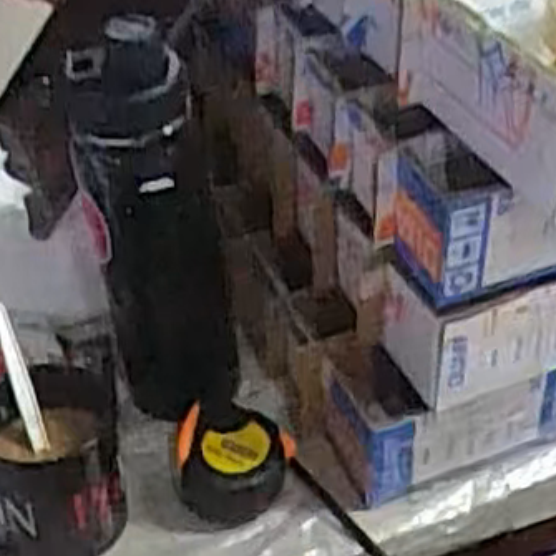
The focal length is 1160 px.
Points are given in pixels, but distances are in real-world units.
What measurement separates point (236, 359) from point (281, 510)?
0.519ft

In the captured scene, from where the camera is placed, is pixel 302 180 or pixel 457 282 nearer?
pixel 457 282

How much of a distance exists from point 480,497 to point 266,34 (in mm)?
333

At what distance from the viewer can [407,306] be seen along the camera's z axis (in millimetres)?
712

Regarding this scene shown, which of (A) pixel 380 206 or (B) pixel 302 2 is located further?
(B) pixel 302 2

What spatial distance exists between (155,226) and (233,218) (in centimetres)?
9.6

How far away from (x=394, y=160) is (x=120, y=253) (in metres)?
0.22

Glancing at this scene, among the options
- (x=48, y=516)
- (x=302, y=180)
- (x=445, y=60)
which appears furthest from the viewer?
(x=302, y=180)

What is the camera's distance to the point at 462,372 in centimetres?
68.3

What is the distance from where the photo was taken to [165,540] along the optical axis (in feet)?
2.44

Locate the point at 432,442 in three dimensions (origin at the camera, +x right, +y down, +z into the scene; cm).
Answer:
(9.6, 10.3, 71.8)

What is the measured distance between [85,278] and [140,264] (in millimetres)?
39

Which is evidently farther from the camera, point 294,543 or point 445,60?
point 294,543

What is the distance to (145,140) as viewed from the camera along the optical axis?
671 millimetres

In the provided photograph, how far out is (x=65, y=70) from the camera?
700mm

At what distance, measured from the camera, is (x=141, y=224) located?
2.468ft

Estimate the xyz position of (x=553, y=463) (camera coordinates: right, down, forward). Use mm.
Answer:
(187, 126, 773)

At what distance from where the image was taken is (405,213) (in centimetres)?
66.1

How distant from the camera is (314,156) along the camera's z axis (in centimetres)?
76.2

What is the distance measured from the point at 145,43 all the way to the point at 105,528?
296mm

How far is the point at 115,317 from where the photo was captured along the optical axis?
0.85m

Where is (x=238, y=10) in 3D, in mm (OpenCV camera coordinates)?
(-26, -181, 796)

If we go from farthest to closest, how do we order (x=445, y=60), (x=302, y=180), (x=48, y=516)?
1. (x=302, y=180)
2. (x=48, y=516)
3. (x=445, y=60)
